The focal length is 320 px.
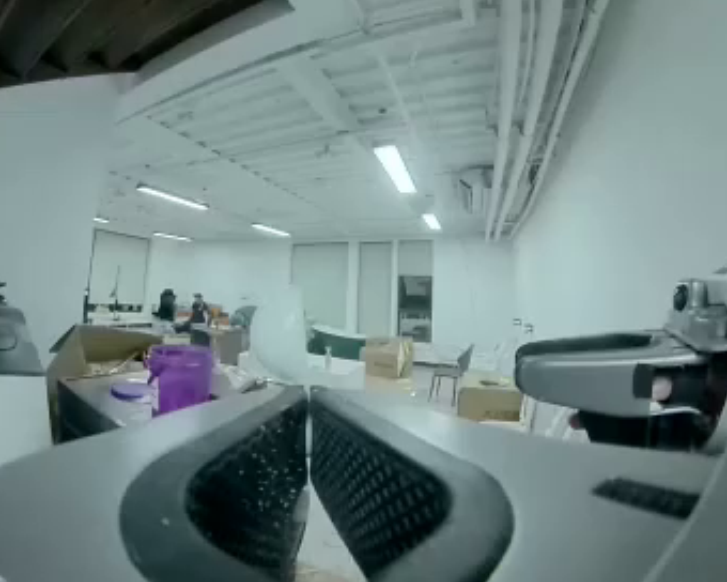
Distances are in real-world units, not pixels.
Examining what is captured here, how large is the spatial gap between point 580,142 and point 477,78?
2.654 ft

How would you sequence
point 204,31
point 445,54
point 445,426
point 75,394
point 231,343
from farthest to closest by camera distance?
point 231,343 > point 445,54 > point 204,31 > point 75,394 > point 445,426

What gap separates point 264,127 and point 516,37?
2178 mm

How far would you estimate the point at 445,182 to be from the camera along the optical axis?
153.25 inches

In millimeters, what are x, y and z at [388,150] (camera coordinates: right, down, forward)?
(211, -1041, 2297)

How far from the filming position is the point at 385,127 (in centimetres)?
225.0

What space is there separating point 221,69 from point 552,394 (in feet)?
6.492

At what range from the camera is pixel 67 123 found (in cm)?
115.3

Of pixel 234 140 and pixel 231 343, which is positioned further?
pixel 231 343

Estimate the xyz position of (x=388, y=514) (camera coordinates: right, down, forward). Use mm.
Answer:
(8, 57, 78)

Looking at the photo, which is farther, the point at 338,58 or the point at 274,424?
the point at 338,58

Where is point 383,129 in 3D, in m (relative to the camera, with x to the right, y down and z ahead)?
(0.186, -1.203, 2.255)

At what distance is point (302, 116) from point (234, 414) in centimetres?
275.0

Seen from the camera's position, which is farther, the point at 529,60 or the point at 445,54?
the point at 445,54

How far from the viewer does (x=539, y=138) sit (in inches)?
89.08

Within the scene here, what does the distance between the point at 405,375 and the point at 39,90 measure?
5750mm

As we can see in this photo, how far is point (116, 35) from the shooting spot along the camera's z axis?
3.300 feet

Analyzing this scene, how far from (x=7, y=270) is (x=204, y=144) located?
2330 mm

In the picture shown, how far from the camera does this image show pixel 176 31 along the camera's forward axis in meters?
1.228

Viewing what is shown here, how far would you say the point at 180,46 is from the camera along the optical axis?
4.299 ft

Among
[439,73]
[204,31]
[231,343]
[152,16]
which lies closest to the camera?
[152,16]

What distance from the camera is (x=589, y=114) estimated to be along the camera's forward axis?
1.640 meters

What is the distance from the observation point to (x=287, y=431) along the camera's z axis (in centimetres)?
9.8
